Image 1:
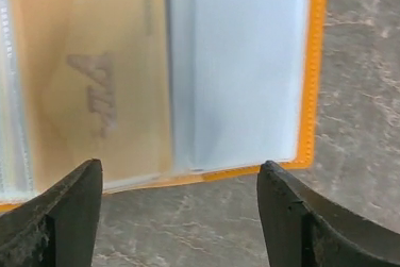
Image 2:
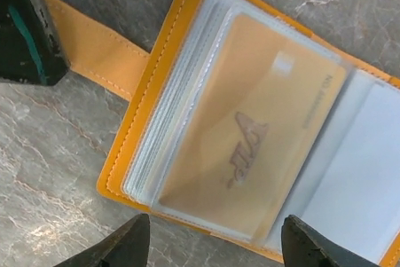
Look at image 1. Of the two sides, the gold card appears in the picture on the left.
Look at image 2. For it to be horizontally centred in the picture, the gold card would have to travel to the left.
